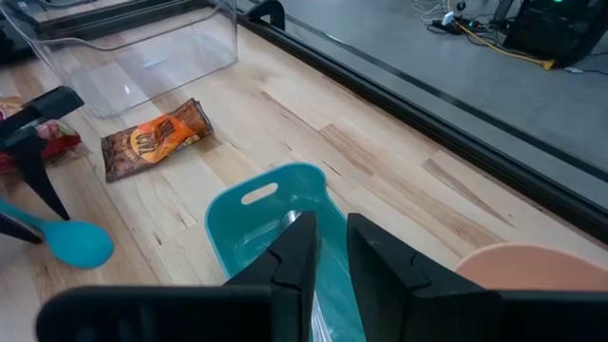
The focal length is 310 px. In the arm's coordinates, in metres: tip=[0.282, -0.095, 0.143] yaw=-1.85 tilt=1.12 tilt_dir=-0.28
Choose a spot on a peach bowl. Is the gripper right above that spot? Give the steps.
Peach bowl: at (522, 271)
Where the gripper would land: below the picture
Offset right in the picture ≈ 0.136 m
Offset up in the picture ≈ 0.031 m
Picture right, in the arm's axes = (cos(yaw), sin(yaw)) = (cos(-1.85), sin(-1.85)) = (-0.276, -0.961)
Picture up, in the arm's axes = (-sin(yaw), cos(yaw)) = (0.961, -0.276)
Move = offset right · picture right + offset up · picture up = 0.136 · (-0.276, -0.961) + 0.031 · (0.961, -0.276) = (-0.008, -0.139) m
Target = tip + move = (0.282, -0.095) + (-0.008, -0.139) = (0.274, -0.234) m
Distance to move = √((-0.008)² + (-0.139)²) = 0.139 m
Lined up (within 0.02 m)? 0.139 ≥ 0.02, so no
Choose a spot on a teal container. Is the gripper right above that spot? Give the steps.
Teal container: at (271, 214)
Where the gripper would land: below the picture
Offset right in the picture ≈ -0.041 m
Offset up in the picture ≈ 0.105 m
Picture right, in the arm's axes = (cos(yaw), sin(yaw)) = (cos(-1.85), sin(-1.85)) = (-0.276, -0.961)
Picture up, in the arm's axes = (-sin(yaw), cos(yaw)) = (0.961, -0.276)
Move = offset right · picture right + offset up · picture up = -0.041 · (-0.276, -0.961) + 0.105 · (0.961, -0.276) = (0.112, 0.010) m
Target = tip + move = (0.282, -0.095) + (0.112, 0.010) = (0.394, -0.085) m
Distance to move = √(0.112² + 0.010²) = 0.112 m
Lined up (within 0.02 m)? 0.112 ≥ 0.02, so no
